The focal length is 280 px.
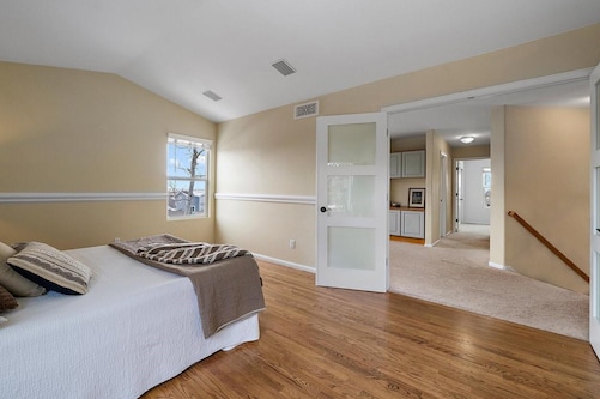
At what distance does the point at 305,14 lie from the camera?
7.62ft

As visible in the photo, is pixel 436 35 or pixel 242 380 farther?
pixel 436 35

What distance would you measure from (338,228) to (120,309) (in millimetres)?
2481

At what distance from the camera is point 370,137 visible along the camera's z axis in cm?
330

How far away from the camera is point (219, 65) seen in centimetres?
311

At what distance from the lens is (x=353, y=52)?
2.78 metres

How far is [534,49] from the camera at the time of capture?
2.49 meters

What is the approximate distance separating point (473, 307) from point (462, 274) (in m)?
1.21

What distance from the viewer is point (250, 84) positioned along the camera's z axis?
3.48 metres

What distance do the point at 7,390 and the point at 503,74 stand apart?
3.77 m

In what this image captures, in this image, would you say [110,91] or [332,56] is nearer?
[332,56]

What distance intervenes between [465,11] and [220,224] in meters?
4.16

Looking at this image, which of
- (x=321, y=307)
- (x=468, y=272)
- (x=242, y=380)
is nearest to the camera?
(x=242, y=380)

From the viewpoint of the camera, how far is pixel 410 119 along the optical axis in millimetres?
5162

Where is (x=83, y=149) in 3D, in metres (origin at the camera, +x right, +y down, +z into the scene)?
(-2.74, -0.63, 3.23)

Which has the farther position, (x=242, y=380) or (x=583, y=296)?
(x=583, y=296)

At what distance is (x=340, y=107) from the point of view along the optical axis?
11.4 feet

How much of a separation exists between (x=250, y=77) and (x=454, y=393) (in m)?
3.34

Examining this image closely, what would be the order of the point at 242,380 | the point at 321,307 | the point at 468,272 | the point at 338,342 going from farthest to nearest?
the point at 468,272 → the point at 321,307 → the point at 338,342 → the point at 242,380

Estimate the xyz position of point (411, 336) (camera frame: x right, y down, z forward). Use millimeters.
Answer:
(824, 1041, 2355)

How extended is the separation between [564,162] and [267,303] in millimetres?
4400

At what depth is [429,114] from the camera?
4813 mm

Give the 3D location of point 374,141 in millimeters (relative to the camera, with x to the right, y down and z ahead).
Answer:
(791, -655, 3272)
